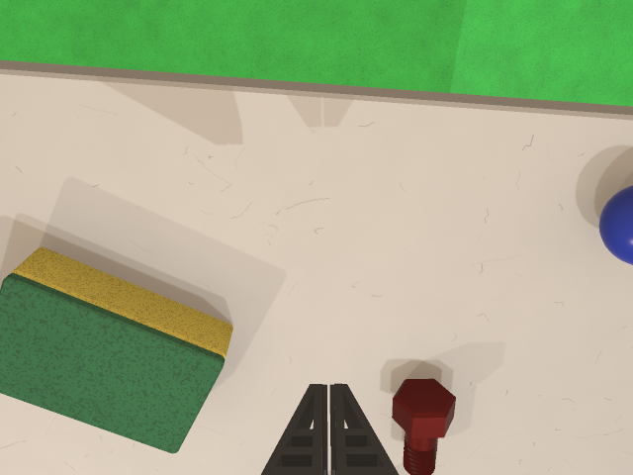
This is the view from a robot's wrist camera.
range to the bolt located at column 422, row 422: 28.4cm
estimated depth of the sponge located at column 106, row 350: 26.1cm
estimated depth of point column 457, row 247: 27.3cm
